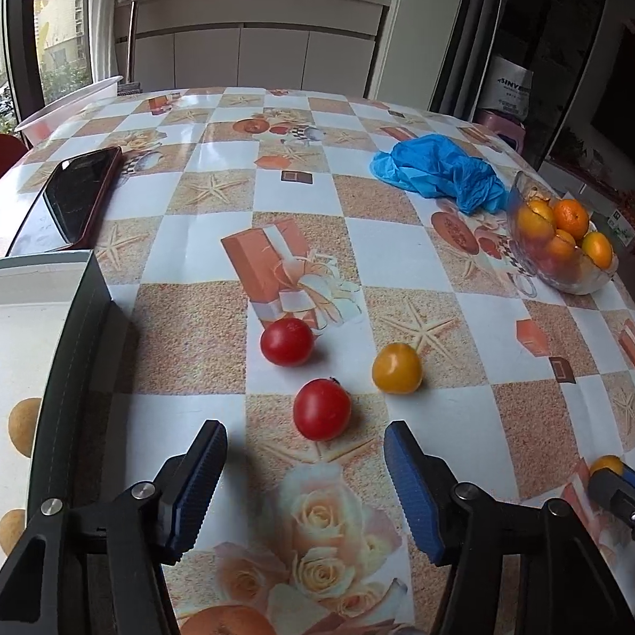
[request] in terms of distance from the camera, is the orange at [571, 216] farther or closer than the small yellow fruit at [396, 370]?
[reply] Farther.
[request] camera-relative depth of the orange at [571, 216] versus the small red tomato at [322, 404]: farther or closer?
[reply] Farther.
[request] When the orange at [571, 216] is moved to the small red tomato at [322, 404], is the motion up or down in the image?
[reply] Down.
[request] For the orange at [571, 216], the stationary target, which direction must the small yellow fruit at [396, 370] be moved horizontally in the image?
[reply] Right.
[request] The orange at [571, 216] stays where it is. Does the small red tomato at [322, 404] need to be moved left or right to reach it?
[reply] Right.
[request] Starting from the small yellow fruit at [396, 370], which way in the image do you go to reach the orange at [571, 216]: up or down?
[reply] Up.
